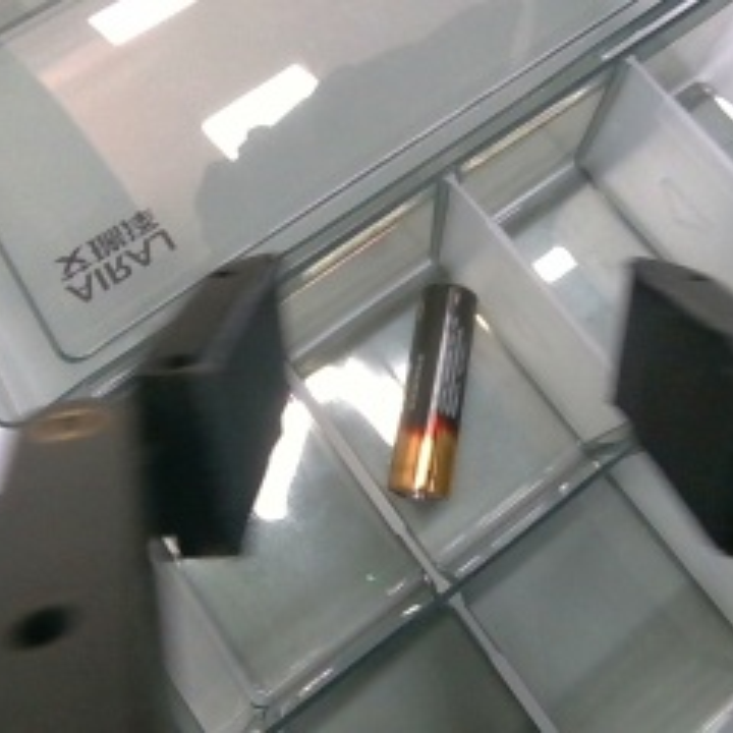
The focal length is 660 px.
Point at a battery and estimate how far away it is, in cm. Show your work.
Location: (426, 441)
Edges: (417, 499), (452, 286)
Size in the image = sqrt((452 - 417)^2 + (499 - 286)^2) = 216 px
Physical size: about 5.0 cm
Distance from the camera = focal length * physical size / size in the image = 660 * 5.0 / 216 = 15.3 cm
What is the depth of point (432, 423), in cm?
14.5
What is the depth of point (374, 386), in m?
0.162
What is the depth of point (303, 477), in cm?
15.6
